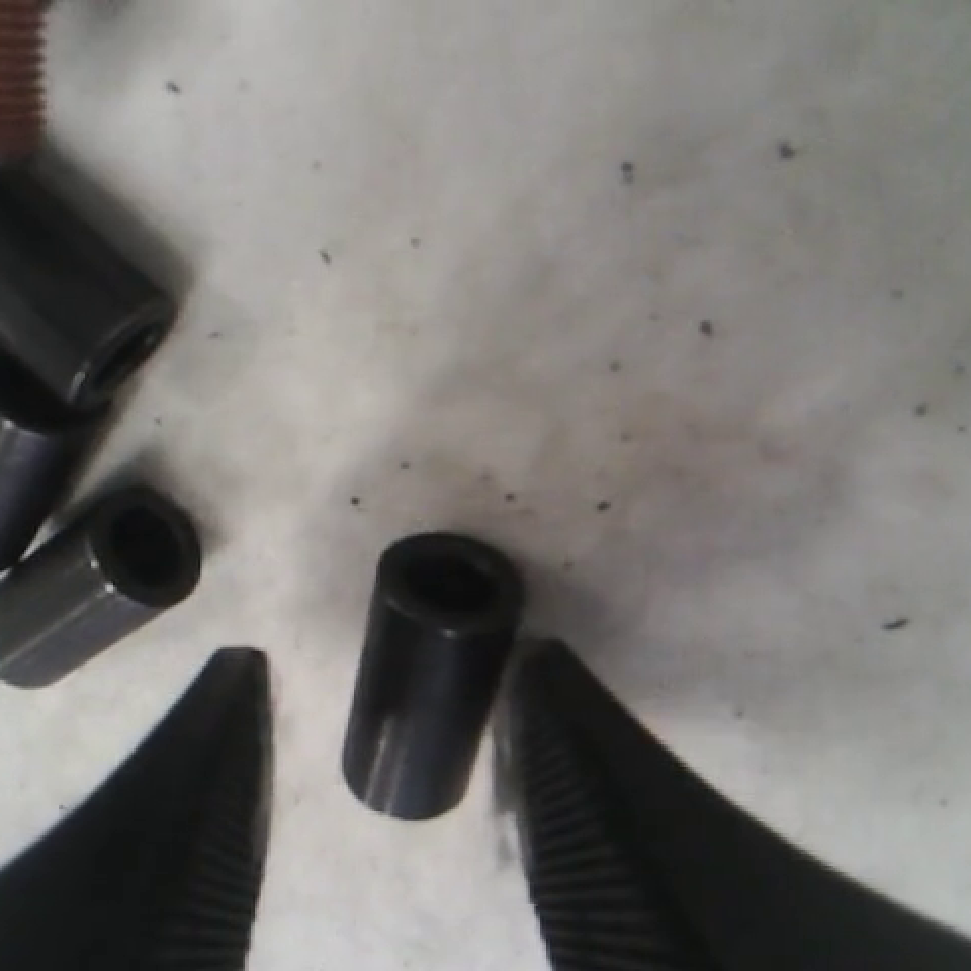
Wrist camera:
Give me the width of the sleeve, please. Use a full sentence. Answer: The real-world width of the sleeve is close to 1.8 cm.
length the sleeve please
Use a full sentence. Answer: The estimate for the length of the sleeve is 3.7 cm.
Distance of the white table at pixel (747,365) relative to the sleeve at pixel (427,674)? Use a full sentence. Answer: Between the sleeve and the white table, the distance is 4.9 cm.
